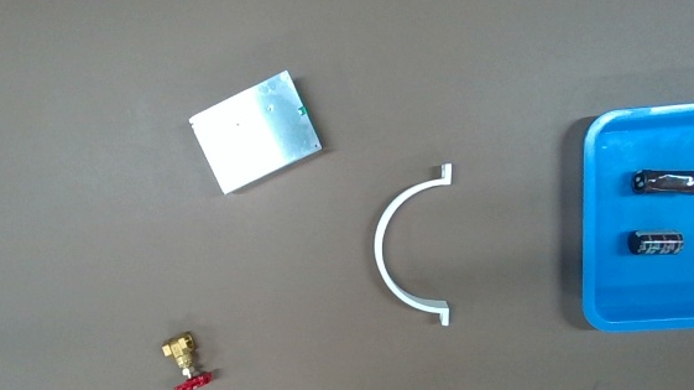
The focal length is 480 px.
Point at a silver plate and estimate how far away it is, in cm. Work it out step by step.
Location: (257, 131)
Edge pixels: (206, 155), (305, 109)
Apparent size = √((305 − 206)² + (155 − 109)²) = 109 px
True size ≈ 12.9 cm
Depth = focal length × true size ÷ apparent size = 480 × 12.9 ÷ 109 = 56.8 cm
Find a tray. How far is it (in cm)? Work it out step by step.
Location: (632, 292)
Edge pixels: (638, 108), (638, 329)
Apparent size = 329 − 108 = 221 px
True size ≈ 26.1 cm
Depth = focal length × true size ÷ apparent size = 480 × 26.1 ÷ 221 = 56.7 cm
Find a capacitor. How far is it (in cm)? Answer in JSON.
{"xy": [642, 243], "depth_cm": 55.9}
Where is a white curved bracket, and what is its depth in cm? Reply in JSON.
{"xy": [437, 306], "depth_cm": 60.0}
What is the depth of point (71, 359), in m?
0.669
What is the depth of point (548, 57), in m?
0.564
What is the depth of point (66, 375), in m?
0.673
